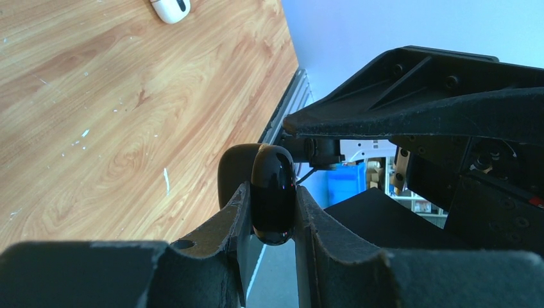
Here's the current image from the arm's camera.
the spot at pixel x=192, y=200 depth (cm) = 37
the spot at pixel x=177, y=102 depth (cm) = 35
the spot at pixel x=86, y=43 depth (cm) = 25
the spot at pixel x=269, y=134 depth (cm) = 59
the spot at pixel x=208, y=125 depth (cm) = 41
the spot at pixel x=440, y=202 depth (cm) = 17
